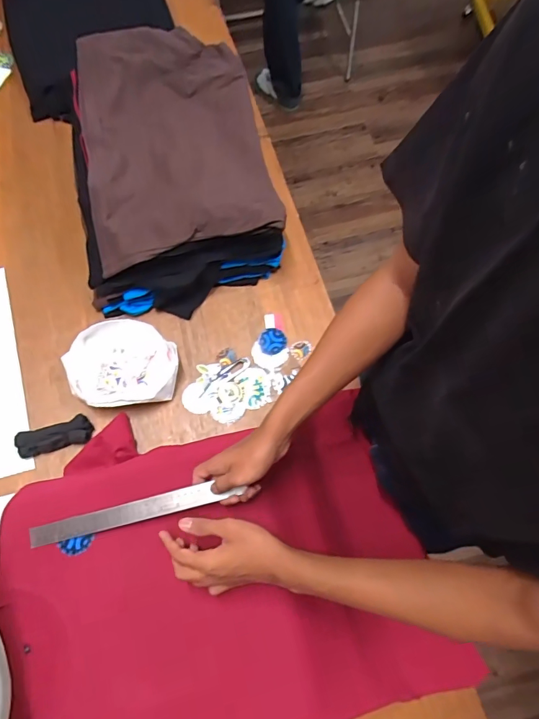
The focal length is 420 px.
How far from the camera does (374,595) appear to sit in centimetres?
42.0

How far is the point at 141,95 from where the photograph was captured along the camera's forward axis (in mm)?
876

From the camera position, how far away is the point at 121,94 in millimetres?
868

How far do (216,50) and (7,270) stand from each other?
0.630m

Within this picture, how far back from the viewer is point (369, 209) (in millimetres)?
1956

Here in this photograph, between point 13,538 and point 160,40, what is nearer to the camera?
point 13,538

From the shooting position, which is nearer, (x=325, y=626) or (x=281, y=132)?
(x=325, y=626)

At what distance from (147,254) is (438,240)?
49.3 centimetres

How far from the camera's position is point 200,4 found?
122.7cm

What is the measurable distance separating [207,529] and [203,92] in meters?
0.880

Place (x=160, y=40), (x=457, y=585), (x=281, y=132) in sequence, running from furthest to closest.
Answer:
1. (x=281, y=132)
2. (x=160, y=40)
3. (x=457, y=585)

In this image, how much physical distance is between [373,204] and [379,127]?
1.579ft

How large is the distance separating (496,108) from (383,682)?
0.693 meters

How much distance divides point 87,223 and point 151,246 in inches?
6.47

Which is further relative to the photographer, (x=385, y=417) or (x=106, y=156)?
(x=106, y=156)

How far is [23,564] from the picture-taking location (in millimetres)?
555

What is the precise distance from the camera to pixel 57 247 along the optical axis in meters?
0.881

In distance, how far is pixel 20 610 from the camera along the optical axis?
0.540 meters

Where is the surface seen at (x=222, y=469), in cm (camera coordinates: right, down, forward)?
(-6.4, 14.8, 54.1)

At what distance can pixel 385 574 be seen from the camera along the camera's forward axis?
429 millimetres

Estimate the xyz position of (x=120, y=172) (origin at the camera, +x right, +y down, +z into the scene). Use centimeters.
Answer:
(-27.7, -33.7, 78.8)

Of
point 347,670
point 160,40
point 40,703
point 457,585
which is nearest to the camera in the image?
point 457,585

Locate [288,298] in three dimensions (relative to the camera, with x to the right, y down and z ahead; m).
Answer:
(0.034, -0.118, 0.858)
